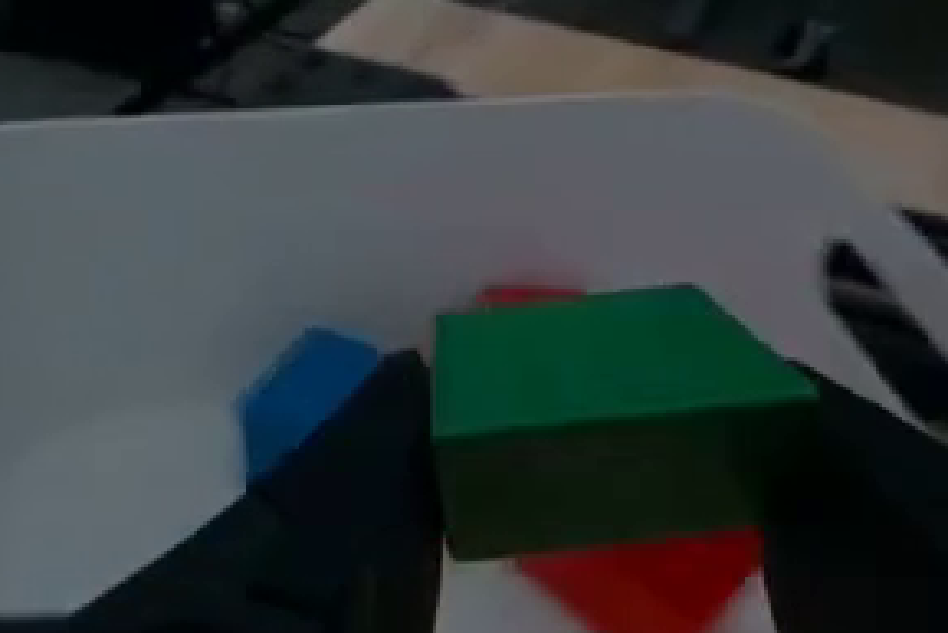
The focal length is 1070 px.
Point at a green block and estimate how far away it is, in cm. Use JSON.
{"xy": [615, 414], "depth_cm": 8.9}
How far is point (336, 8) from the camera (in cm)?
228.4
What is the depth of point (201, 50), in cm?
209.6
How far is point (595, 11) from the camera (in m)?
2.408
